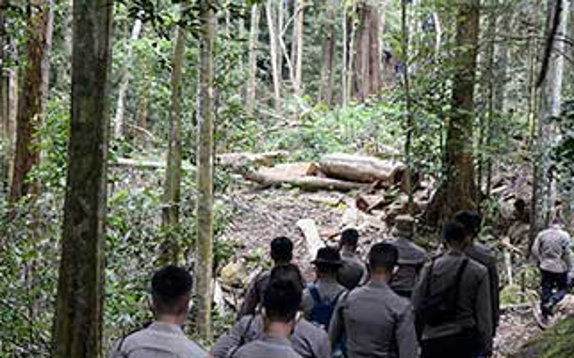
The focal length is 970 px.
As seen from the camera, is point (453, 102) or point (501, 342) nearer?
point (501, 342)

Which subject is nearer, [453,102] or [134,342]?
[134,342]

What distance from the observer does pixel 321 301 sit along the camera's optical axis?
8.04 m

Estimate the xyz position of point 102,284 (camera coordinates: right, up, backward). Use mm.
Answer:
(-1632, -943, -8679)

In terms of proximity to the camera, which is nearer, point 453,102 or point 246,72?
point 453,102

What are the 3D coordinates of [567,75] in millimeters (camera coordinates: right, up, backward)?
(6144, 2257, -20970)

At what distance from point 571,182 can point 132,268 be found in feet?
22.3

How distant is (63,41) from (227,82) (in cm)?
999

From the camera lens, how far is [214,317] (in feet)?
47.8

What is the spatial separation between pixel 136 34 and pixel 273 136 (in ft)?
27.6

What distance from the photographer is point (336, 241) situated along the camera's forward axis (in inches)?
765

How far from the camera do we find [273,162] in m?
27.5

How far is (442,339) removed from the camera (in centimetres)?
750

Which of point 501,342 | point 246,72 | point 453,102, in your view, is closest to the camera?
point 501,342

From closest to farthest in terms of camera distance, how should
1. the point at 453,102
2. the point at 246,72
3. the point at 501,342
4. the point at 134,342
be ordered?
the point at 134,342 → the point at 501,342 → the point at 453,102 → the point at 246,72

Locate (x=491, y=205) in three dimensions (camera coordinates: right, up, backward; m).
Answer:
(3.93, -0.51, -18.34)

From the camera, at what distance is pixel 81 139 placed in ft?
27.7

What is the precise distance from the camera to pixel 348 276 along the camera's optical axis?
912cm

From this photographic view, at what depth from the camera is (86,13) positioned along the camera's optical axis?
830cm

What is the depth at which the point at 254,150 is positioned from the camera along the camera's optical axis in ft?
95.3

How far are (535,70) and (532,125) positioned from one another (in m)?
1.82

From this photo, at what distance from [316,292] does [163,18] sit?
2.61m

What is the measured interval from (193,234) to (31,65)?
12.2 ft
